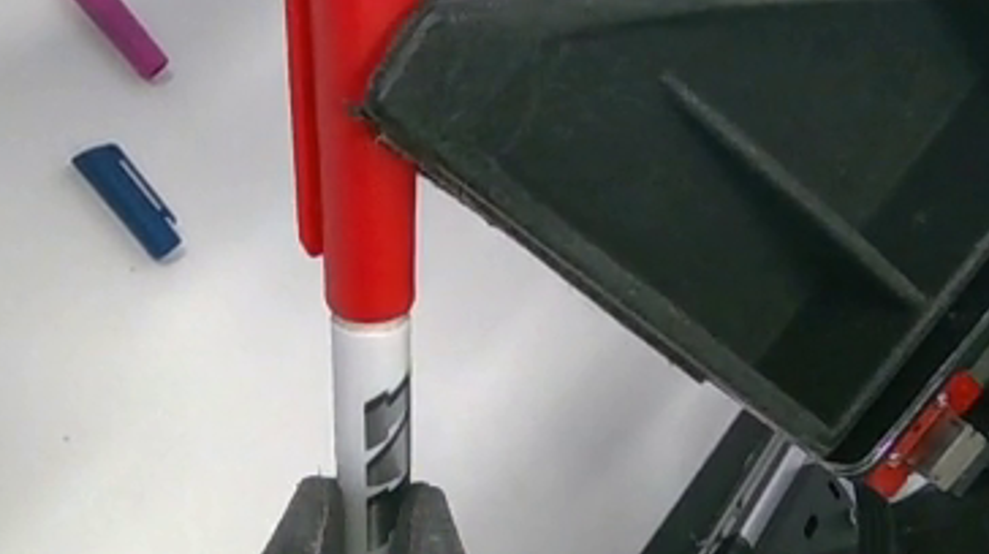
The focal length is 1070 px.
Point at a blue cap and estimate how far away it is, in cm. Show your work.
Position in the image: (107, 167)
Opposite edges: (91, 150), (175, 250)
Apparent size = √((175 - 91)² + (250 - 150)²) = 131 px
Actual size ≈ 4.1 cm
Distance from the camera = focal length · actual size / apparent size = 1070 · 4.1 / 131 = 33.5 cm
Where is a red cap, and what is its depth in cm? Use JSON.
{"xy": [349, 9], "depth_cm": 10.8}
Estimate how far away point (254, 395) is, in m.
0.356
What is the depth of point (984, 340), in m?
0.141
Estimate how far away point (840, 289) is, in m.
0.142
